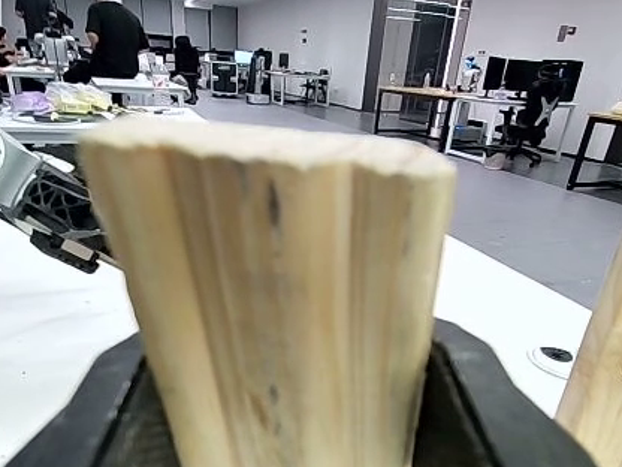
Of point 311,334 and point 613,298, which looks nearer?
point 311,334

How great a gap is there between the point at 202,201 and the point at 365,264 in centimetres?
2.3

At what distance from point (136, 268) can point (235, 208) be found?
0.017m

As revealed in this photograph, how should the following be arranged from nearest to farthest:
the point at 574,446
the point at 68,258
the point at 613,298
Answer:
the point at 574,446 → the point at 613,298 → the point at 68,258

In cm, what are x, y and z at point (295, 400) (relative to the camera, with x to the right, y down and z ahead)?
(-0.2, 2.5, 6.6)

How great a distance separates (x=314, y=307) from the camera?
0.199ft

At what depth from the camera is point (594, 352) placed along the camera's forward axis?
22.7 centimetres

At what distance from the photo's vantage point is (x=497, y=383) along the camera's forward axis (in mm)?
62

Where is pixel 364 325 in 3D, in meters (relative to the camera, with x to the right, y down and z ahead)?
(0.007, 0.013, 0.063)

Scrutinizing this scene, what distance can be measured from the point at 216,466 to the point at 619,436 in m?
0.248

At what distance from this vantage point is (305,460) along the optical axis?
6.9 centimetres

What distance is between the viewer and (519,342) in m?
0.416

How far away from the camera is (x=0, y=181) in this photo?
1.089 ft

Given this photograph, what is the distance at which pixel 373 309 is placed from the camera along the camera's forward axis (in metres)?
0.062

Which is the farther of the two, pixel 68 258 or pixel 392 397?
pixel 68 258

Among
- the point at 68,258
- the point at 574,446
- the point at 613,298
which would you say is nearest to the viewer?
the point at 574,446

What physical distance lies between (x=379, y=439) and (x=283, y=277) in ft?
0.107

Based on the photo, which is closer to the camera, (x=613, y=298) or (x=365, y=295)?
(x=365, y=295)

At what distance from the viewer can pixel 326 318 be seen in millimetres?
61

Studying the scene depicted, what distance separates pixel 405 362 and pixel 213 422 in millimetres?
31

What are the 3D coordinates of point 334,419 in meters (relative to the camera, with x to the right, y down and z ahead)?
(0.004, 0.029, 0.067)

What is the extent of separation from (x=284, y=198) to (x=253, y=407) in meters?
0.032

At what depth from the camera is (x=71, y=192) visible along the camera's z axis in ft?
1.065
